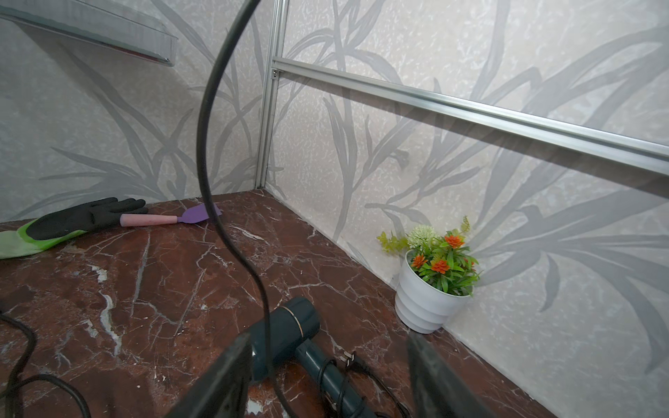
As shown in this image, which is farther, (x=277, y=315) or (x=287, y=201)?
(x=287, y=201)

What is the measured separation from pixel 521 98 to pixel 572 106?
0.211 feet

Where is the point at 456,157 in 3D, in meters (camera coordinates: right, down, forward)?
(0.257, -0.098, 0.465)

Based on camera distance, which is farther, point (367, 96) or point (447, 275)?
point (367, 96)

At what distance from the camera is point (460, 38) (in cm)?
43.2

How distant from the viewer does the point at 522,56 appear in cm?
38.0

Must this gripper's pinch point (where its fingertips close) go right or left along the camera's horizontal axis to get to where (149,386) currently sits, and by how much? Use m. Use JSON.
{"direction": "left", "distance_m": 0.220}

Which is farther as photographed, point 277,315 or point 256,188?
point 256,188

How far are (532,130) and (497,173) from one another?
85mm

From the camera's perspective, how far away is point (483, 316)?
0.470m

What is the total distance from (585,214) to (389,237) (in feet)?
1.105

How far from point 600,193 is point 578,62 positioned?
0.181 metres

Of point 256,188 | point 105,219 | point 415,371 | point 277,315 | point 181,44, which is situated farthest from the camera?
point 256,188

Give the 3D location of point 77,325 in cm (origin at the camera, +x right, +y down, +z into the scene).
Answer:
(-34.8, 14.9, 32.7)

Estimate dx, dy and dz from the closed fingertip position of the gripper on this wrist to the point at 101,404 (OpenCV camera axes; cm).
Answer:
(-25.5, 15.5, 17.0)

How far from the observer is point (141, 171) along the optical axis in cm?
63.8

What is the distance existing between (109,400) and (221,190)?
63.2cm

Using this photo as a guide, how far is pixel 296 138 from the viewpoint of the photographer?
0.756 m

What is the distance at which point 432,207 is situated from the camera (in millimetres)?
511

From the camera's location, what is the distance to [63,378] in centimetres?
27.6

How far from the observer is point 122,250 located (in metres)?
0.457

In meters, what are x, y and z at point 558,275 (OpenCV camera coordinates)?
(0.385, 0.101, 0.389)

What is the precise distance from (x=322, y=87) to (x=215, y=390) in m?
0.696

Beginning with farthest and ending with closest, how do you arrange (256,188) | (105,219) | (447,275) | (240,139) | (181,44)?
(256,188) → (240,139) → (181,44) → (105,219) → (447,275)

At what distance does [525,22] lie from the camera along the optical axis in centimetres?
37.1

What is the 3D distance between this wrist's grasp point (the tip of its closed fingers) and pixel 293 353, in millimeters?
287

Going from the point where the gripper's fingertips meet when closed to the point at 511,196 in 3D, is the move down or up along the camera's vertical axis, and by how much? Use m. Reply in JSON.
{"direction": "up", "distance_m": 0.073}
